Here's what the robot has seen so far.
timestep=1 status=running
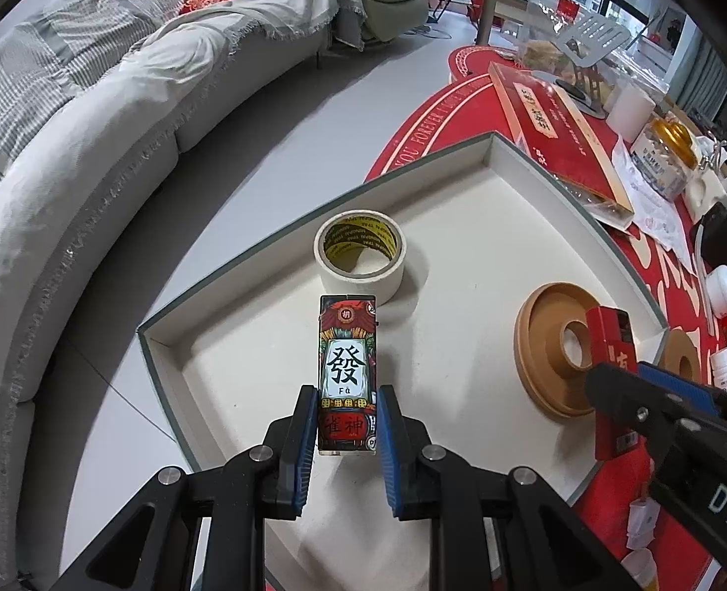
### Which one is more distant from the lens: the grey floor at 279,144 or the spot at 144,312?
The grey floor at 279,144 sits farther back.

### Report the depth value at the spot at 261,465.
About 67 millimeters from the camera.

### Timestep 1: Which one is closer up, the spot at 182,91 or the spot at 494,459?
The spot at 494,459 is closer to the camera.

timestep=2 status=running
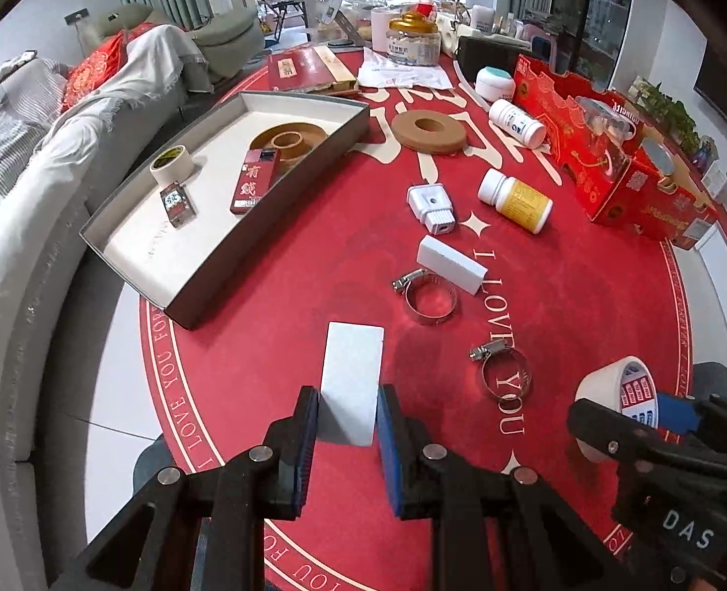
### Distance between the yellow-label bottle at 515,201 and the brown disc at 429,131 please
About 156 millimeters, straight-line.

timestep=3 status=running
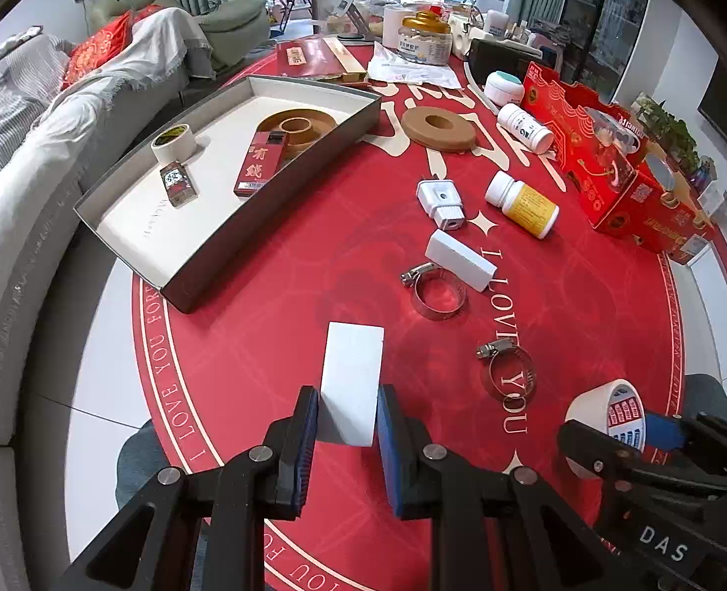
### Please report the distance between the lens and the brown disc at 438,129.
Close to 285 millimeters.

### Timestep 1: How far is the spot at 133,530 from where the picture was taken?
The spot at 133,530 sits about 39 millimeters away.

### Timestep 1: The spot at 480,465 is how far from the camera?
136 millimeters from the camera.

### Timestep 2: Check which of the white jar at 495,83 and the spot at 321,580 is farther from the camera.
The white jar at 495,83 lies farther out.

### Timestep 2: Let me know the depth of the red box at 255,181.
The red box at 255,181 sits about 244 millimeters away.

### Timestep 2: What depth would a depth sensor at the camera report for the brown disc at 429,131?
315 millimeters.

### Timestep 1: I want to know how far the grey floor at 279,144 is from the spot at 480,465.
Somewhere around 996 millimeters.

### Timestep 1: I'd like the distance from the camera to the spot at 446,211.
Estimated at 205 millimeters.

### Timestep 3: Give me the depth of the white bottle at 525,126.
It's roughly 294 millimeters from the lens.

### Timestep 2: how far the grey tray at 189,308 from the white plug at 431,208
It's about 195 millimeters.

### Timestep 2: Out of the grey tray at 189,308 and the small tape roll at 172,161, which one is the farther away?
The small tape roll is the more distant one.

